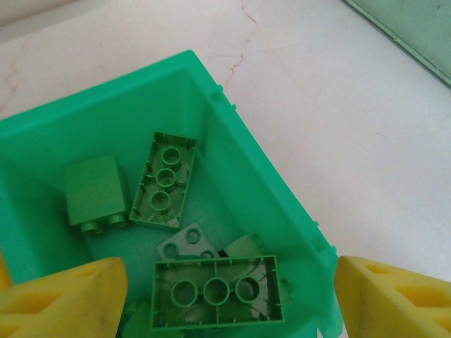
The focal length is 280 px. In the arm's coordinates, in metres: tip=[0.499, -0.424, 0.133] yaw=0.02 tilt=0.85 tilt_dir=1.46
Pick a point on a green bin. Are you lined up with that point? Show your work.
Green bin: at (233, 141)
Where the gripper would land if lowered straight down: (216, 275)
Offset right in the picture ≈ 0.007 m
Offset up in the picture ≈ 0.065 m
Picture right, in the arm's axes = (cos(yaw), sin(yaw)) = (cos(0.02), sin(0.02)) = (1.000, 0.020)
Picture up, in the arm's axes = (-sin(yaw), cos(yaw)) = (-0.020, 1.000)
Move = offset right · picture right + offset up · picture up = 0.007 · (1.000, 0.020) + 0.065 · (-0.020, 1.000) = (0.006, 0.065) m
Target = tip + move = (0.499, -0.424) + (0.006, 0.065) = (0.505, -0.359) m
Distance to move = √(0.006² + 0.065²) = 0.065 m
Lined up (within 0.02 m)? 0.065 ≥ 0.02, so no
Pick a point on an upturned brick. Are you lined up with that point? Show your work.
Upturned brick: at (215, 293)
Where the gripper would land if lowered straight down: (216, 275)
Offset right in the picture ≈ 0.000 m
Offset up in the picture ≈ -0.008 m
Picture right, in the arm's axes = (cos(yaw), sin(yaw)) = (cos(0.02), sin(0.02)) = (1.000, 0.020)
Picture up, in the arm's axes = (-sin(yaw), cos(yaw)) = (-0.020, 1.000)
Move = offset right · picture right + offset up · picture up = 0.000 · (1.000, 0.020) + (-0.008) · (-0.020, 1.000) = (0.000, -0.008) m
Target = tip + move = (0.499, -0.424) + (0.000, -0.008) = (0.499, -0.432) m
Distance to move = √(0.000² + (-0.008)²) = 0.008 m
Lined up (within 0.02 m)? 0.008 < 0.02, so yes
